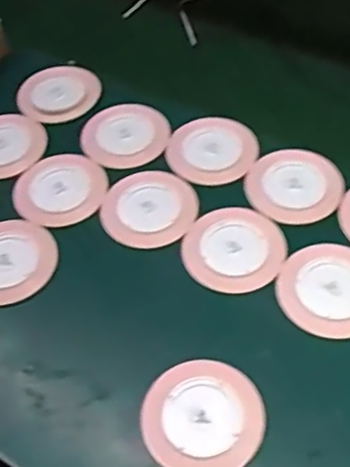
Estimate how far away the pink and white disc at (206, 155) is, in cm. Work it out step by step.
Edges: (164, 152), (259, 152)
Physical span ≈ 10.7 cm
Span in pixels = 259 − 164 = 95 px
Focal length ≈ 620 px
Depth = focal length × physical span ÷ span in pixels = 620 × 10.7 ÷ 95 = 69.8 cm
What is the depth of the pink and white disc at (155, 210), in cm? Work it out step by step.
Edges: (99, 209), (198, 209)
Physical span ≈ 10.7 cm
Span in pixels = 198 − 99 = 99 px
Depth = focal length × physical span ÷ span in pixels = 620 × 10.7 ÷ 99 = 67.0 cm
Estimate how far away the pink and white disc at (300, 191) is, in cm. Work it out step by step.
Edges: (243, 185), (345, 185)
Physical span ≈ 11.0 cm
Span in pixels = 345 − 243 = 102 px
Depth = focal length × physical span ÷ span in pixels = 620 × 11.0 ÷ 102 = 66.9 cm
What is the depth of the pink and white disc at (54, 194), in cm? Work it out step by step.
Edges: (12, 190), (107, 190)
Physical span ≈ 10.5 cm
Span in pixels = 107 − 12 = 95 px
Depth = focal length × physical span ÷ span in pixels = 620 × 10.5 ÷ 95 = 68.5 cm
